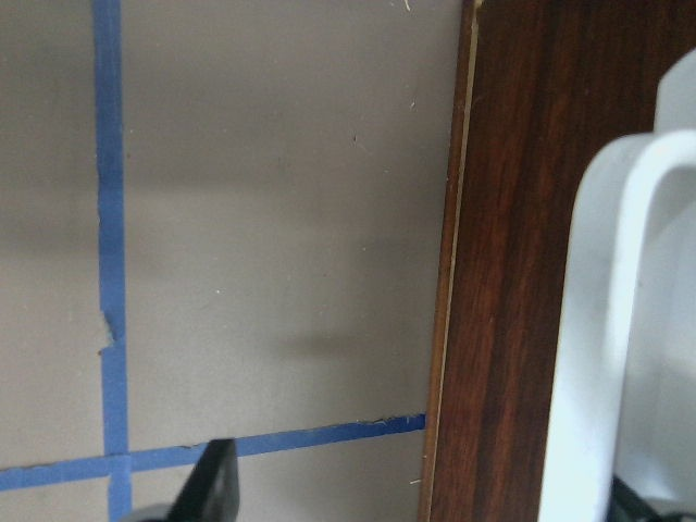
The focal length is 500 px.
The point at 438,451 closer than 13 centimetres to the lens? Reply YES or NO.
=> NO.
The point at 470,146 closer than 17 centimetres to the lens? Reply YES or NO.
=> NO.
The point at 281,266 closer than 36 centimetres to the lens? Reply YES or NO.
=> YES.
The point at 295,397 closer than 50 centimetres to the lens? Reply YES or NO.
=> YES.
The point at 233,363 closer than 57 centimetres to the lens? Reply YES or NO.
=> YES.
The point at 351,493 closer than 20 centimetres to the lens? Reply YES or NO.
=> NO.
